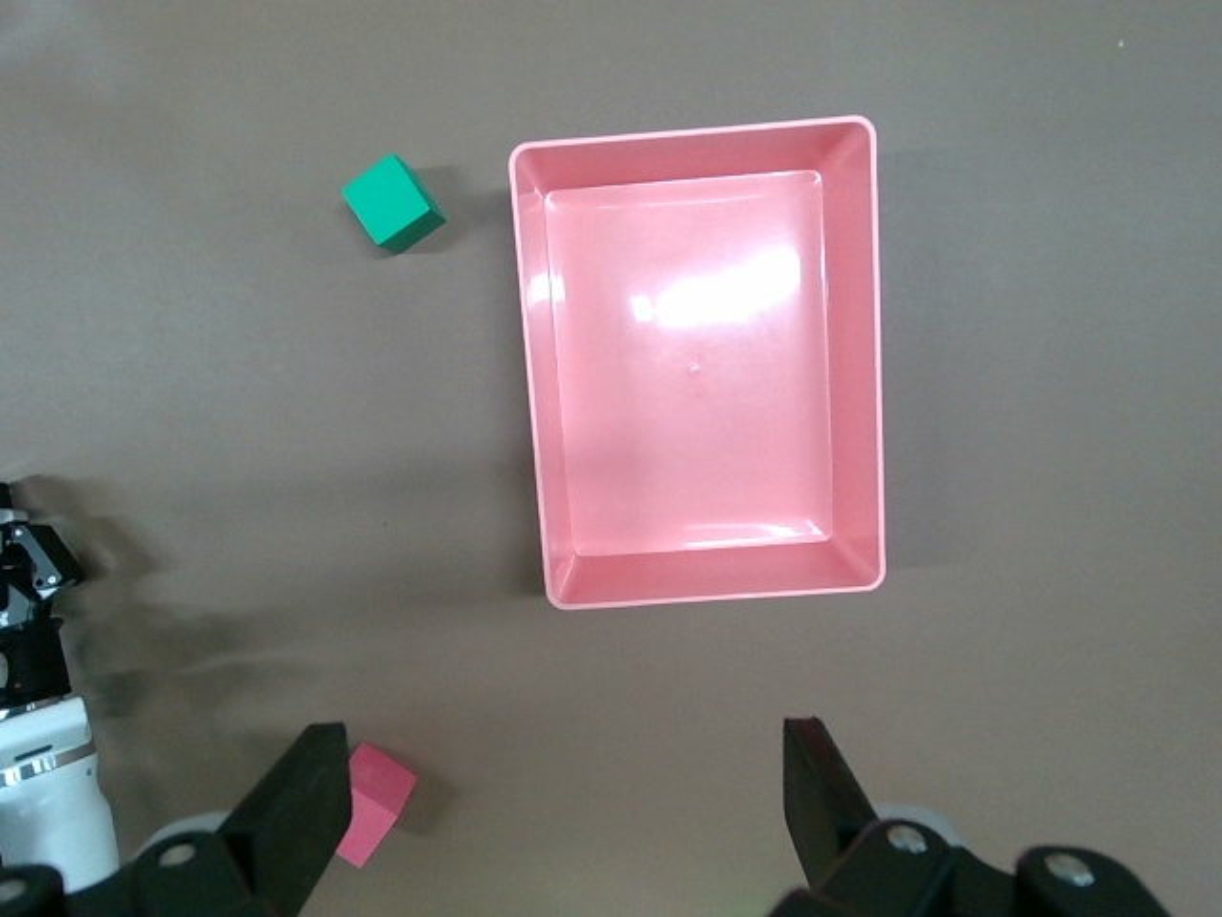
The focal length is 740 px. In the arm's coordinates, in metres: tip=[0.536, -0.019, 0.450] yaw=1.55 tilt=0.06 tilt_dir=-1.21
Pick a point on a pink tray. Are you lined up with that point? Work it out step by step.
Pink tray: at (697, 140)
Going straight down, the gripper lands at: (626, 458)
Offset right in the image ≈ 0.053 m
Offset up in the image ≈ 0.227 m
Image right, in the arm's axes = (cos(yaw), sin(yaw)) = (cos(1.55), sin(1.55)) = (0.021, 1.000)
Image up, in the arm's axes = (-sin(yaw), cos(yaw)) = (-1.000, 0.021)
Move = offset right · image right + offset up · image up = 0.053 · (0.021, 1.000) + 0.227 · (-1.000, 0.021) = (-0.226, 0.058) m
New position = tip + move = (0.536, -0.019) + (-0.226, 0.058) = (0.310, 0.039) m
Distance to move = √((-0.226)² + 0.058²) = 0.233 m
Lined up (within 0.02 m)? 0.233 ≥ 0.02, so no
